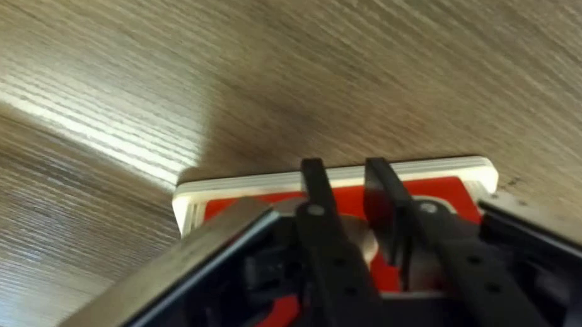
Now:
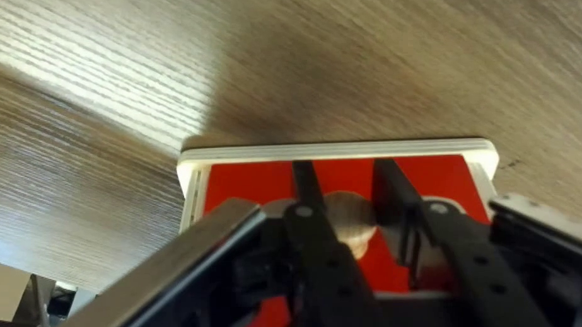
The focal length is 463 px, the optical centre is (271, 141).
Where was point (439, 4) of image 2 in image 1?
[423, 20]
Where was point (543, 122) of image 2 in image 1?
[538, 136]
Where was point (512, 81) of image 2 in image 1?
[502, 94]
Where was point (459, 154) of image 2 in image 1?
[458, 175]
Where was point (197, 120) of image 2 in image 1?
[192, 151]
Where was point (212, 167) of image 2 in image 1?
[208, 200]
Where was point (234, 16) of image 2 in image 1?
[225, 41]
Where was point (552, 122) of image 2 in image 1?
[547, 135]
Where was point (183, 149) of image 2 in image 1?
[179, 183]
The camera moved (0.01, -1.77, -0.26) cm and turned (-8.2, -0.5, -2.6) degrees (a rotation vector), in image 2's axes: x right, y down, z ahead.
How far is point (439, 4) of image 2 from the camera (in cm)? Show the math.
Match in image 1: (423, 20)
Lens distortion: small
Without the rotation = (423, 20) rotated by (8.2, 0.5, 2.6) degrees = (442, -47)
Disparity in y = -47 - 4 = -51 px
Pixels from centre = -47 - 141 = -188 px
Depth = (focal length · move down - pixels from centre · move ahead) / disparity = (463 · (-1.77) - (-188) · (-0.26)) / (-51) = (-819.51 - 48.88) / (-51) = -868.39 / (-51) = 17.0 cm
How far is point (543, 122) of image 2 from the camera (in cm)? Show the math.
Match in image 1: (538, 136)
Lens distortion: small
Without the rotation = (538, 136) rotated by (8.2, 0.5, 2.6) degrees = (548, 81)
Disparity in y = 81 - 122 = -41 px
Pixels from centre = 81 - 141 = -60 px
Depth = (focal length · move down - pixels from centre · move ahead) / disparity = (463 · (-1.77) - (-60) · (-0.26)) / (-41) = (-819.51 - 15.6) / (-41) = -835.11 / (-41) = 20.4 cm
